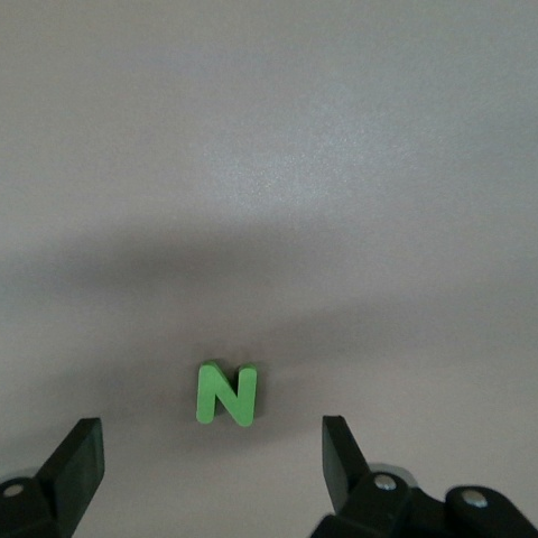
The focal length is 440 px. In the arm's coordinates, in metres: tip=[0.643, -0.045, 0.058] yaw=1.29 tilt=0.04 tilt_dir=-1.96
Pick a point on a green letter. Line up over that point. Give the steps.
Green letter: at (214, 387)
Spot straight below the gripper: (222, 374)
Offset right in the picture ≈ -0.004 m
Offset up in the picture ≈ -0.007 m
Picture right, in the arm's axes = (cos(yaw), sin(yaw)) = (cos(1.29), sin(1.29)) = (0.277, 0.961)
Picture up, in the arm's axes = (-sin(yaw), cos(yaw)) = (-0.961, 0.277)
Move = offset right × picture right + offset up × picture up = -0.004 × (0.277, 0.961) + (-0.007) × (-0.961, 0.277) = (0.006, -0.006) m
Target = tip + move = (0.643, -0.045) + (0.006, -0.006) = (0.649, -0.051) m
Length of the move = √(0.006² + (-0.006)²) = 0.008 m
Lined up before the move (within 0.02 m)? 0.008 < 0.02, so yes
